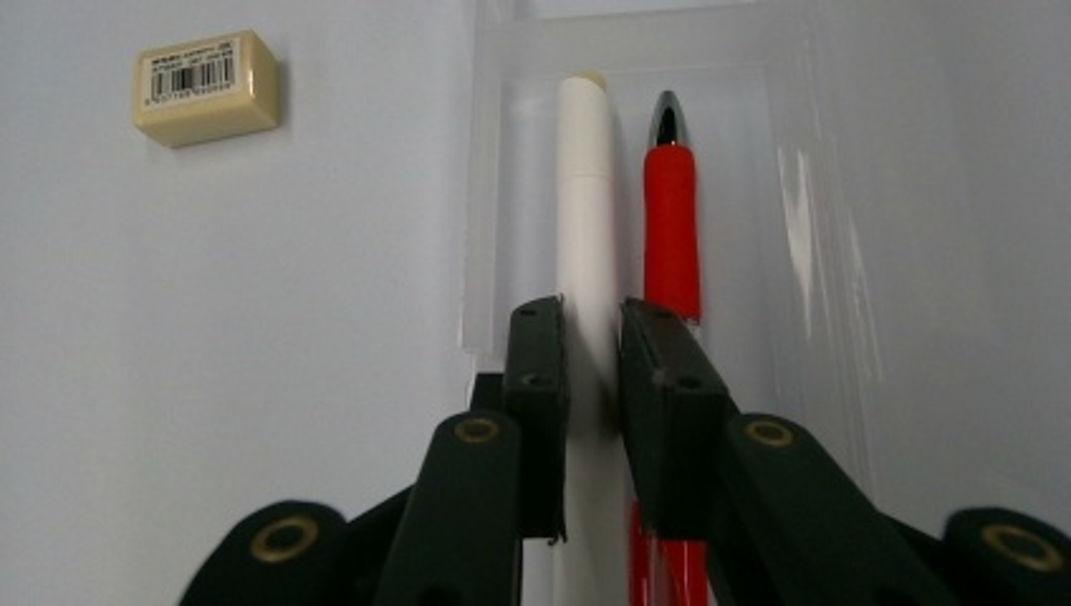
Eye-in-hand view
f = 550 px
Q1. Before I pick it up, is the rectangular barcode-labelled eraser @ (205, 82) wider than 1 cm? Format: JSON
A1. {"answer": true}

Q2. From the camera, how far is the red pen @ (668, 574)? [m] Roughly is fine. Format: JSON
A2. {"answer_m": 0.08}

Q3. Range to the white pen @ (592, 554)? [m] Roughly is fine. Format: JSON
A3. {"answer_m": 0.08}

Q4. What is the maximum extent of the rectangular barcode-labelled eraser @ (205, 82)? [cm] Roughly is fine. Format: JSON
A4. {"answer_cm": 4}

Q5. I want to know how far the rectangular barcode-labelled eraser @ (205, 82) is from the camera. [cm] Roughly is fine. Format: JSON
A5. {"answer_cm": 14}

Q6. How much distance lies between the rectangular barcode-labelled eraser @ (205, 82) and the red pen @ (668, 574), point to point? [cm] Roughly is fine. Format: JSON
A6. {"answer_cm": 15}

